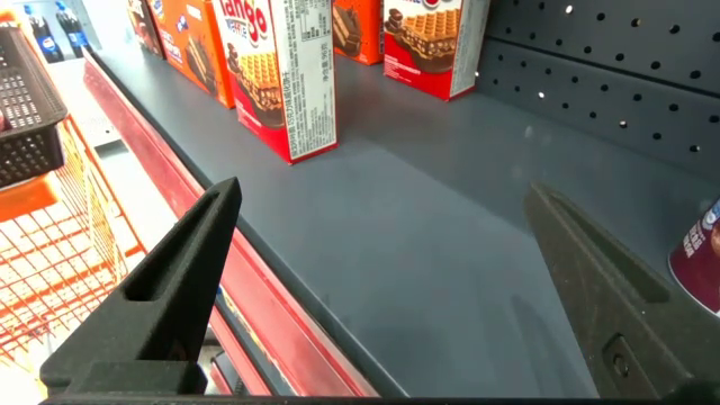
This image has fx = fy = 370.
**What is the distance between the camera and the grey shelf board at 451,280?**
Estimated at 20 centimeters.

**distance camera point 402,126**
Roughly 35 centimeters from the viewpoint.

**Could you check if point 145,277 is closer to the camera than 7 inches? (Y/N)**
Y

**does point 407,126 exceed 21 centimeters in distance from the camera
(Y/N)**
Y

